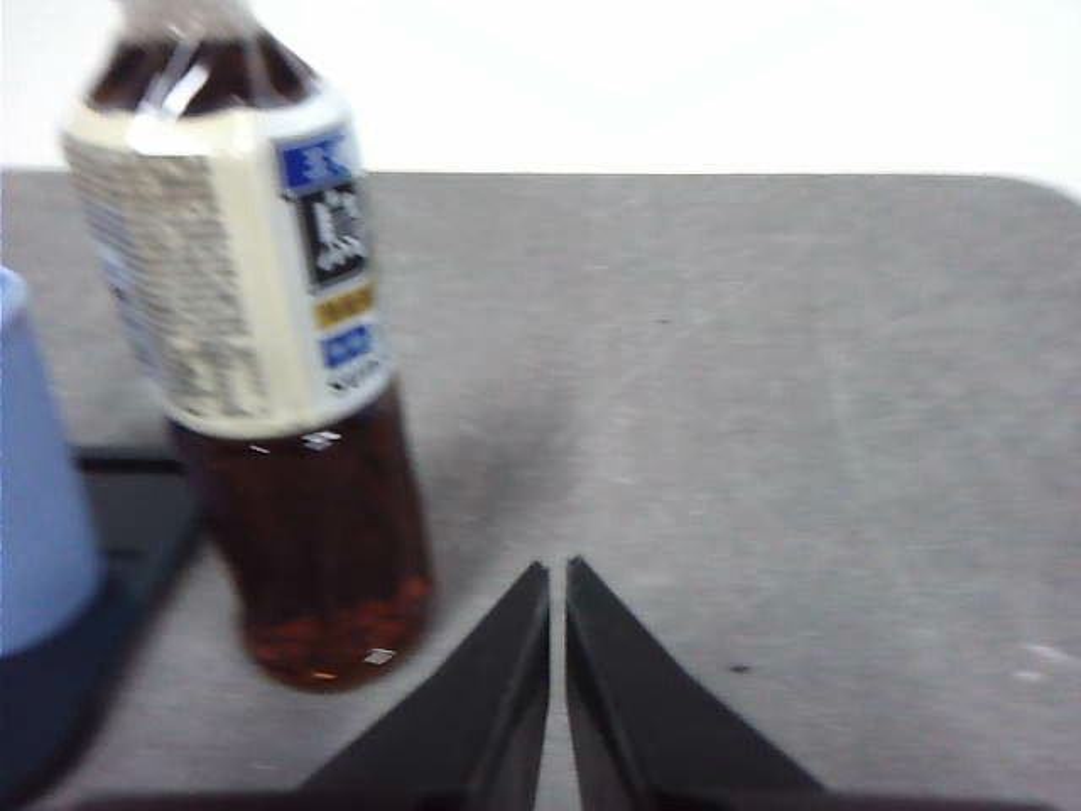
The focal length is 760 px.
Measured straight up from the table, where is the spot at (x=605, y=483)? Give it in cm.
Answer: around 0.0 cm
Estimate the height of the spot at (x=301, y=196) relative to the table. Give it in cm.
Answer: around 15.2 cm
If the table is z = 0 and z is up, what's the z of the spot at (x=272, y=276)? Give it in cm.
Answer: around 13.6 cm
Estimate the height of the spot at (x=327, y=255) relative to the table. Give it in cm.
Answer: around 13.7 cm
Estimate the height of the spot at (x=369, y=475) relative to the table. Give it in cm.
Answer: around 7.0 cm
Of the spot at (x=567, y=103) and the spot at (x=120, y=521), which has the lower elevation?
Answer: the spot at (x=120, y=521)
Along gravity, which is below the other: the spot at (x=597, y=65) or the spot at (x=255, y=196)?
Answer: the spot at (x=597, y=65)
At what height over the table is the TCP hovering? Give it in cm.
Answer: around 11.6 cm
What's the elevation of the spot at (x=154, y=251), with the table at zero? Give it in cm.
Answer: around 14.3 cm
